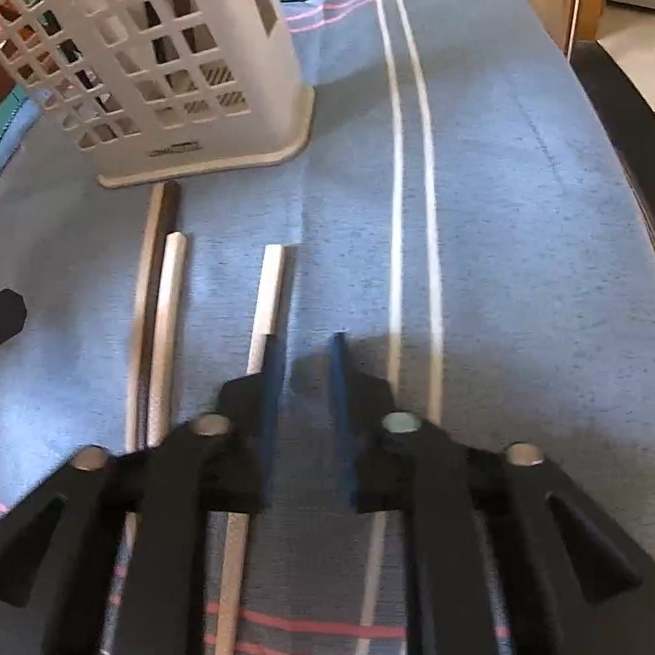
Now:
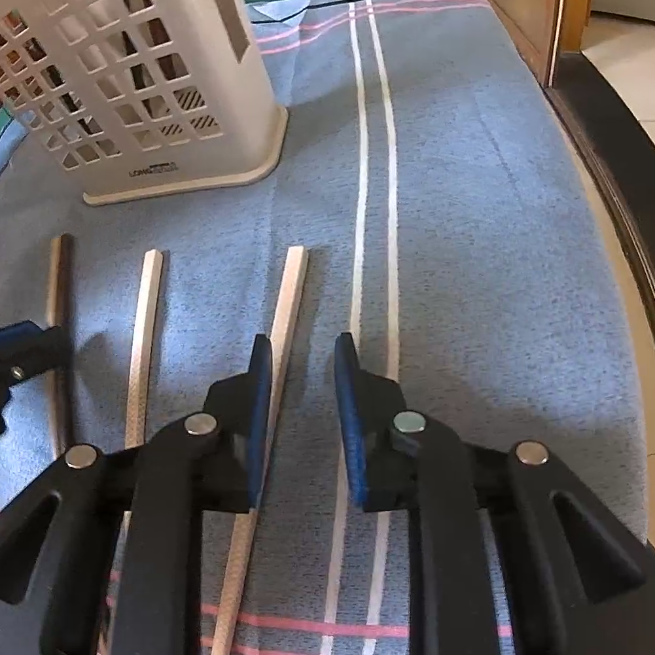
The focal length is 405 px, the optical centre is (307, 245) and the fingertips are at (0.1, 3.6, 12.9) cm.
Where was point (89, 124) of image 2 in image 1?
[107, 102]
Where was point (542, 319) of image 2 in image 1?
[589, 306]
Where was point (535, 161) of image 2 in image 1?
[575, 145]
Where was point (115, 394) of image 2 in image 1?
[137, 386]
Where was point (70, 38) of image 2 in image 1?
[89, 10]
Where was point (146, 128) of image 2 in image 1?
[169, 105]
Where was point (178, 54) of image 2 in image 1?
[206, 25]
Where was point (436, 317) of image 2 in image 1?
[481, 303]
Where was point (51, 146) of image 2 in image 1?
[66, 126]
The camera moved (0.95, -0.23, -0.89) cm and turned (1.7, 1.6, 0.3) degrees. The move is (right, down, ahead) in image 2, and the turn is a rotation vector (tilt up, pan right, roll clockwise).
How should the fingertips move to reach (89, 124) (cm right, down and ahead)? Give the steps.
Same point in image 1: (107, 102)
Lens distortion: too large to triangulate
Estimated depth ≈ 18.4 cm
Right of the camera ≈ -11.5 cm
Down from the camera ≈ -6.4 cm
Offset = (right, down, depth) − fingertips = (-11.5, -6.4, 18.4) − (0.1, 3.6, 12.9) = (-11.6, -10.0, 5.5) cm
Would the fingertips close on that exact spot? no
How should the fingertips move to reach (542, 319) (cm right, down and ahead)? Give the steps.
Same point in image 1: (589, 306)
Lens distortion: too large to triangulate
Estimated depth ≈ 11.7 cm
Right of the camera ≈ 7.9 cm
Down from the camera ≈ 2.5 cm
Offset = (right, down, depth) − fingertips = (7.9, 2.5, 11.7) − (0.1, 3.6, 12.9) = (7.8, -1.1, -1.2) cm
Would the fingertips close on that exact spot? no
